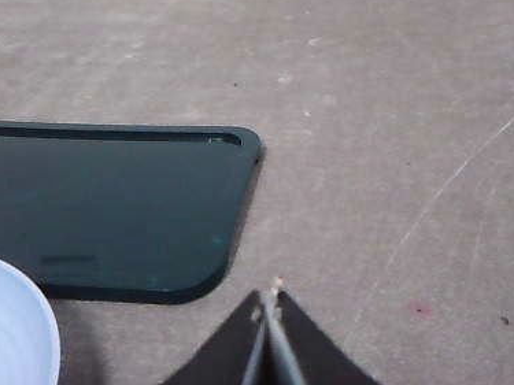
(1) Camera view: the black tray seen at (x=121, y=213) left or right of the gripper?
Solution: Left
(2) What depth would a depth sensor at the camera report for the black tray (cm)?
Solution: 34.8 centimetres
